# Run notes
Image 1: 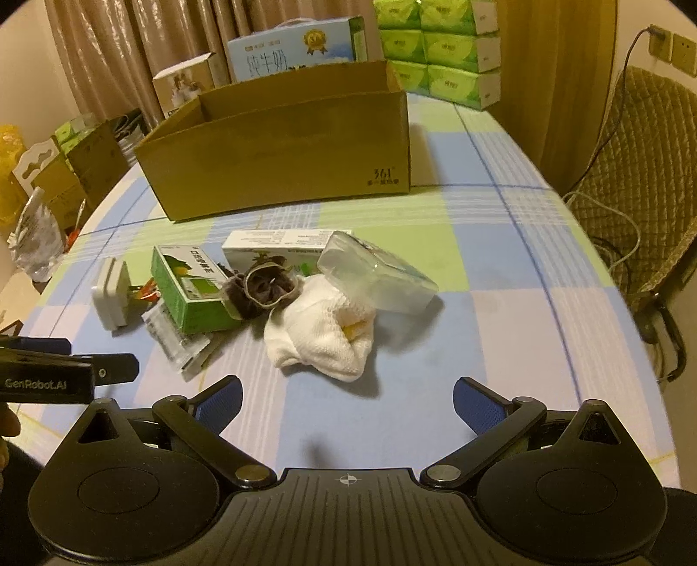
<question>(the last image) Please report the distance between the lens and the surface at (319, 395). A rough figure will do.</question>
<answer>Depth: 227 millimetres.</answer>
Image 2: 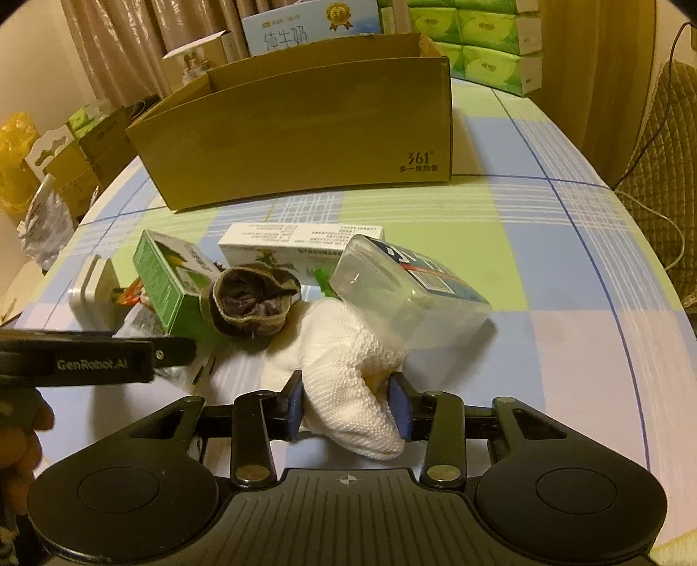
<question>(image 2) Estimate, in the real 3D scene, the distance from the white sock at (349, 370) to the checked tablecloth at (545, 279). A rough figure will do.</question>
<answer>~177 millimetres</answer>
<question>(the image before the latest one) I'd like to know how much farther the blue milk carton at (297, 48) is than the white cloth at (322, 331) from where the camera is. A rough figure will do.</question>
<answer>Looks like 297 millimetres.</answer>
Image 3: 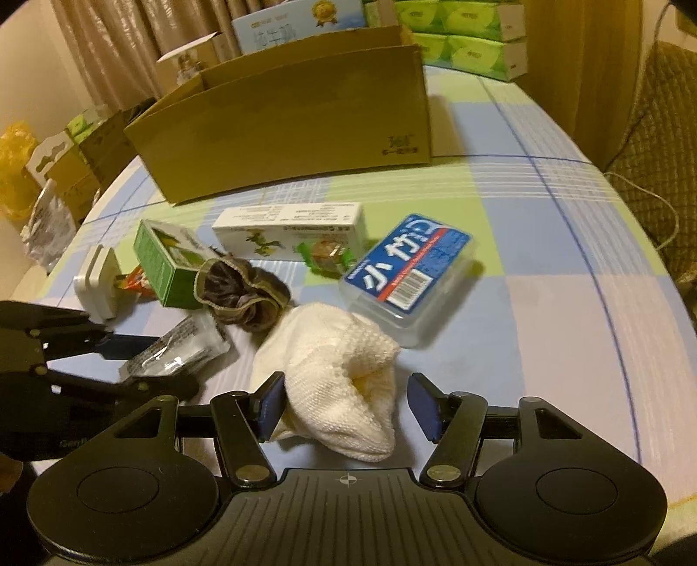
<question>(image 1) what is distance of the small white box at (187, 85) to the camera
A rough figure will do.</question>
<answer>Maybe 516 millimetres.</answer>
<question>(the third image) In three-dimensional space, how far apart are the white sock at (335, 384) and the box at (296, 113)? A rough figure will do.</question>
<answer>~262 millimetres</answer>
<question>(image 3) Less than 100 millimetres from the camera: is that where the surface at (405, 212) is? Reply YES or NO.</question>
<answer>NO</answer>
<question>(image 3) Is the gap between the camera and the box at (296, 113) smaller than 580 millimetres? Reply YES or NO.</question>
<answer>YES</answer>
